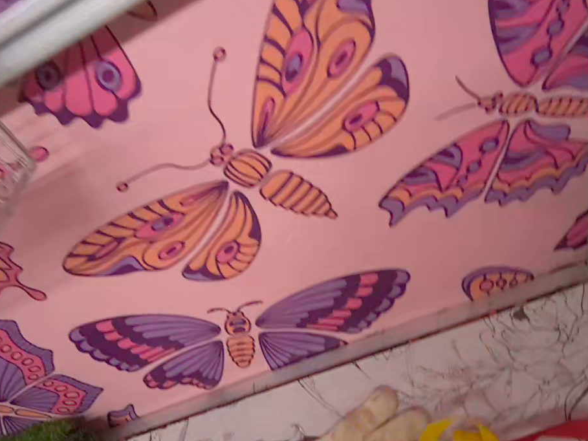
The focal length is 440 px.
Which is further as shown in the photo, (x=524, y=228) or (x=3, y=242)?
(x=524, y=228)

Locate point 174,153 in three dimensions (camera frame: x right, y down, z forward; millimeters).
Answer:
(-102, -52, 369)

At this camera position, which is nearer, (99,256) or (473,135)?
(473,135)

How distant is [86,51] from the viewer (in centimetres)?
31.8

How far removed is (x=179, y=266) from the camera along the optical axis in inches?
17.17

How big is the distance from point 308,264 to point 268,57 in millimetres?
196

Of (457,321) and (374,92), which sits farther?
(457,321)

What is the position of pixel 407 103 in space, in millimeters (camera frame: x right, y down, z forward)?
(91, -87, 363)

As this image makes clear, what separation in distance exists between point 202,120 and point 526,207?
0.31m

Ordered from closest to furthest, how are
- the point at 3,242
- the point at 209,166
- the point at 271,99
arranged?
the point at 271,99
the point at 209,166
the point at 3,242

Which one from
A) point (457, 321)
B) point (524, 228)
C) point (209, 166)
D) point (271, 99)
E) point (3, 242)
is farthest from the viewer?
point (457, 321)

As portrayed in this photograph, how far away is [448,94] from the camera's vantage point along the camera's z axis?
363 mm

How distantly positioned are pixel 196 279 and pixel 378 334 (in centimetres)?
21.7

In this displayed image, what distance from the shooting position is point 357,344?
0.50 meters

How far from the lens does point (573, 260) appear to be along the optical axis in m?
0.47

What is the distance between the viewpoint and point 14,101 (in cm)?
33.3

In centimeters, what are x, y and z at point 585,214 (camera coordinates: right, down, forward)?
(28.7, -0.4, 44.1)

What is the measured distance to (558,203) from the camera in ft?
1.42

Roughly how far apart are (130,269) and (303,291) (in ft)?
0.59

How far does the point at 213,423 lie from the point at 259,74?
0.37m

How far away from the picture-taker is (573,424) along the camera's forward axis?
33.9 cm

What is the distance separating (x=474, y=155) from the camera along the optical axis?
39.5cm

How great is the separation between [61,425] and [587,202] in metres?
0.64
